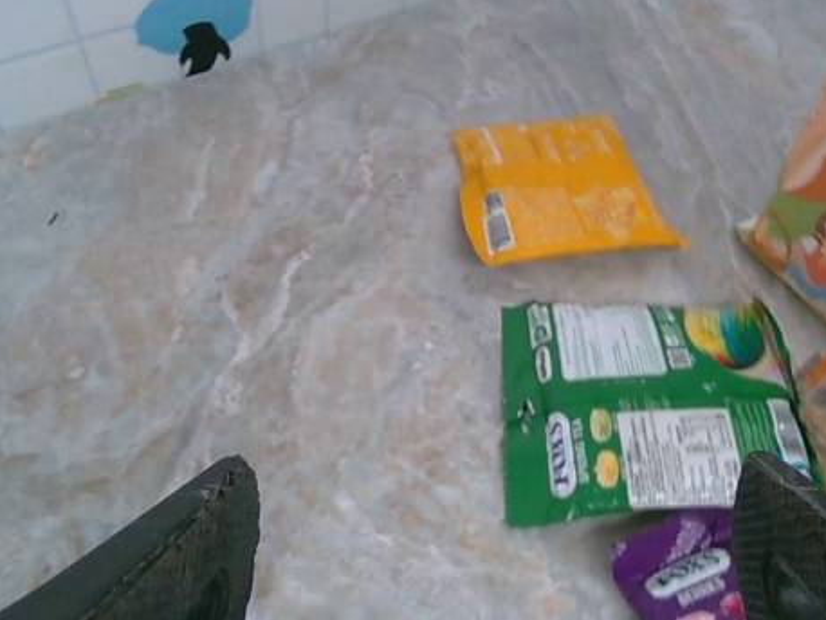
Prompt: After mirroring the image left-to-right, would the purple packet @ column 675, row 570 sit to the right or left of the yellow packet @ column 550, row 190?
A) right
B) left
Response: B

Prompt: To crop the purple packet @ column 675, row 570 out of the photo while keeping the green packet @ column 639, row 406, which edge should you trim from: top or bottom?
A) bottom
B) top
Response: A

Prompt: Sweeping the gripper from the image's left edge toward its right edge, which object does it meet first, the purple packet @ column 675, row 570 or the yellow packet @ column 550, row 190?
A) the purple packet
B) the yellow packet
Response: B

